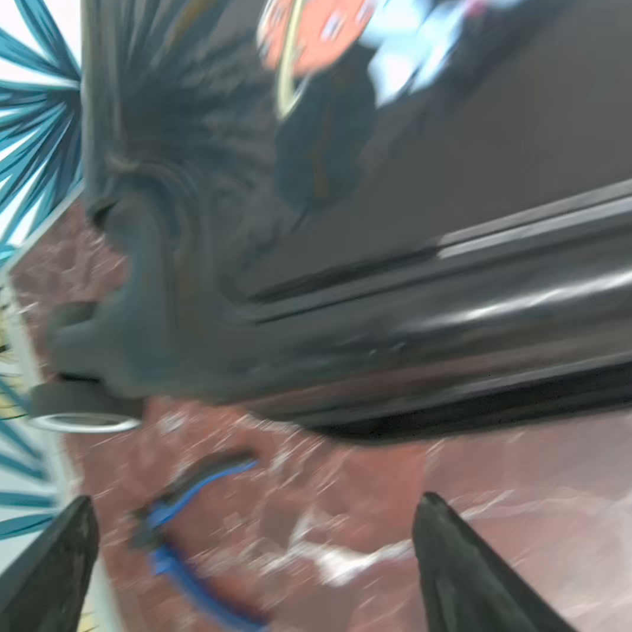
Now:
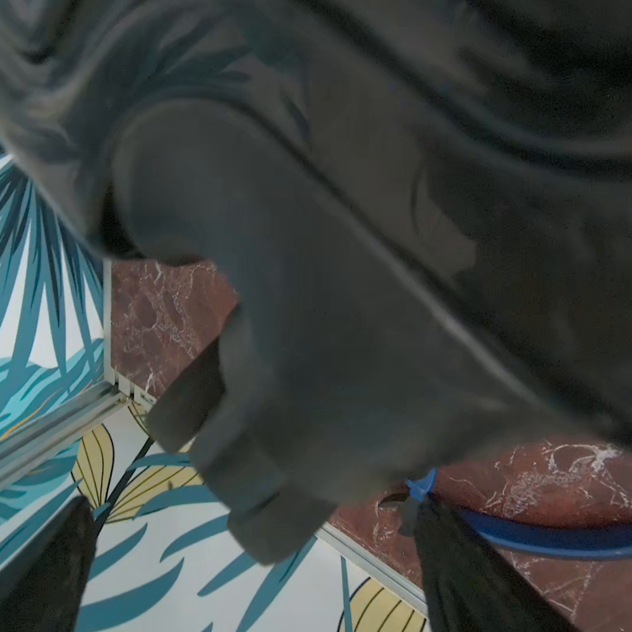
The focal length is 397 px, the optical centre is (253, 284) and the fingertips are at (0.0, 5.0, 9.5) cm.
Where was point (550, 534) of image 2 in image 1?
[213, 603]
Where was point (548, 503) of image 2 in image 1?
[225, 580]
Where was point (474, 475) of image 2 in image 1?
[198, 531]
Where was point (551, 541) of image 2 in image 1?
[210, 605]
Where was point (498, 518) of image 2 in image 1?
[189, 574]
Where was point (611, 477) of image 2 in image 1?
[269, 581]
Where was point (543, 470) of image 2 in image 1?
[237, 553]
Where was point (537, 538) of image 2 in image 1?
[204, 598]
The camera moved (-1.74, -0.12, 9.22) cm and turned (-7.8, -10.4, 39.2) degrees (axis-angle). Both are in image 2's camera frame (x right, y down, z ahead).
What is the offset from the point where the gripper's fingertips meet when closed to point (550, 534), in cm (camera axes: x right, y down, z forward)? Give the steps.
In image 1: (213, 603)
Lens distortion: small, but non-square pixels can throw off triangulation
Depth by eye ≈ 25.6 cm
Right of the camera ≈ 19.2 cm
Down from the camera ≈ 15.1 cm
Offset = (right, down, depth) − fingertips = (19.2, 15.1, 25.6) − (0.0, 5.0, 9.5) = (19.2, 10.1, 16.1) cm
Between the fingers? no
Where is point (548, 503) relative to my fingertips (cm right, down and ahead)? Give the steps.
In image 1: (225, 580)
Lens distortion: small, but non-square pixels can throw off triangulation
Depth by eye ≈ 25.8 cm
Right of the camera ≈ 19.2 cm
Down from the camera ≈ 13.3 cm
Offset = (right, down, depth) − fingertips = (19.2, 13.3, 25.8) − (0.0, 5.0, 9.5) = (19.2, 8.3, 16.3) cm
Between the fingers? no
